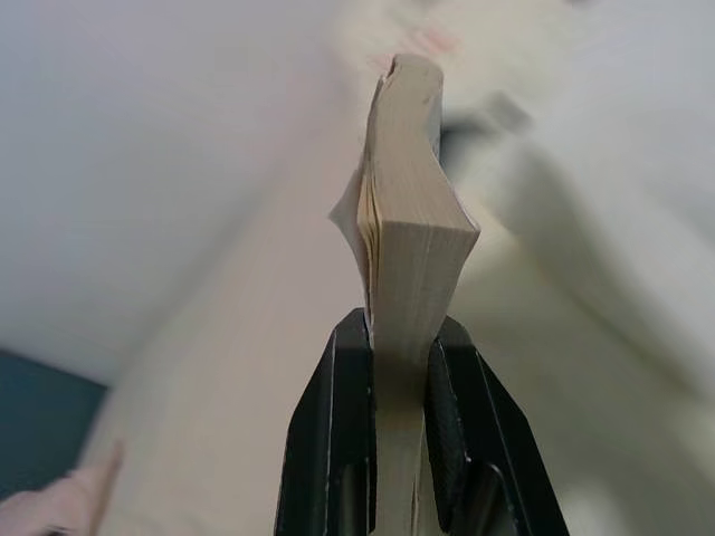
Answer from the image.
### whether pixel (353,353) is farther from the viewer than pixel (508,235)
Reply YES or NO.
NO

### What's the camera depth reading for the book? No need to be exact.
3 inches

